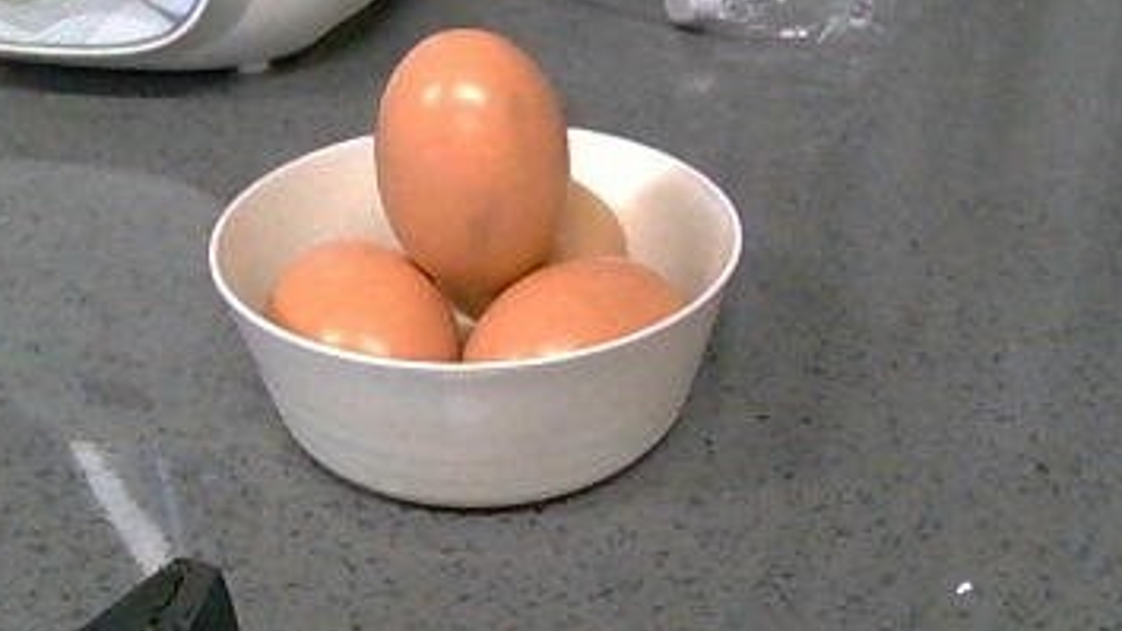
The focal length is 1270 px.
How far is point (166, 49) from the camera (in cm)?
45.3
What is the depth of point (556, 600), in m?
0.25
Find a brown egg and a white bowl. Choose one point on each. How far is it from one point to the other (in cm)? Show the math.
Brown egg: at (353, 293), depth ≈ 27.2 cm
White bowl: at (524, 429), depth ≈ 25.2 cm
Gap across the image ≈ 4.7 cm
Depth gap = 27.2 − 25.2 = 2.0 cm
Total distance = √(gap across the image² + depth gap²) = √(4.7² + 2.0²) = 5.1 cm
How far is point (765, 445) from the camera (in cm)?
29.8
